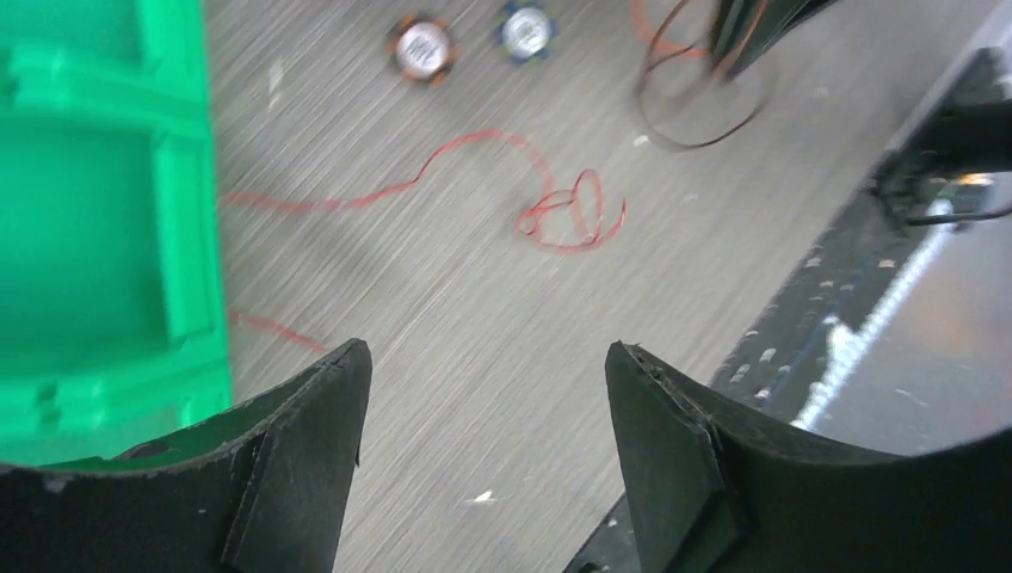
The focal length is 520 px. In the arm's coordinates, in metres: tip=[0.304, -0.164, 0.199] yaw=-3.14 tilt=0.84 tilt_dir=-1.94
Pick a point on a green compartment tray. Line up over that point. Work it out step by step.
Green compartment tray: at (113, 327)
Spot straight below the gripper: (389, 288)
Offset right in the picture ≈ -0.142 m
Offset up in the picture ≈ -0.015 m
Picture right, in the arm's axes = (cos(yaw), sin(yaw)) = (cos(-3.14), sin(-3.14)) = (-1.000, -0.002)
Picture up, in the arm's axes = (-sin(yaw), cos(yaw)) = (0.002, -1.000)
Move = offset right · picture right + offset up · picture up = -0.142 · (-1.000, -0.002) + (-0.015) · (0.002, -1.000) = (0.142, 0.015) m
New position = tip + move = (0.304, -0.164) + (0.142, 0.015) = (0.446, -0.149) m
Length of the move = √(0.142² + 0.015²) = 0.143 m
Already lined up (within 0.02 m)? 0.143 ≥ 0.02, so no
